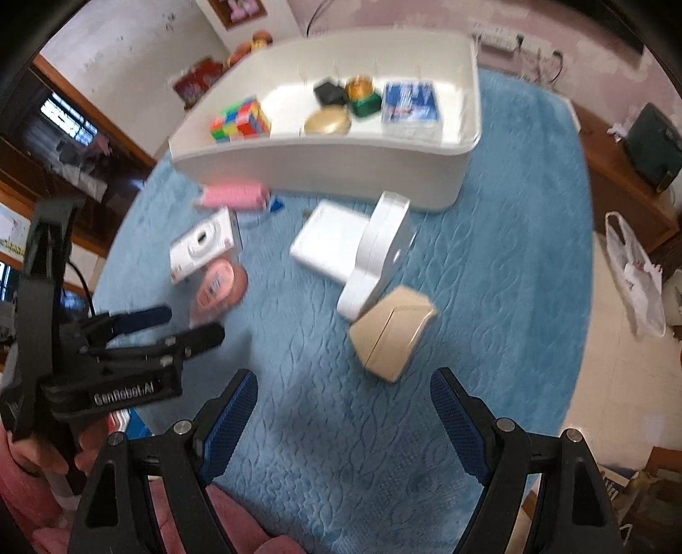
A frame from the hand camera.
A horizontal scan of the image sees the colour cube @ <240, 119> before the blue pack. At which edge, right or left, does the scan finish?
Right.

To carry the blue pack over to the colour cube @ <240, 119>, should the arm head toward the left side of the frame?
Yes.

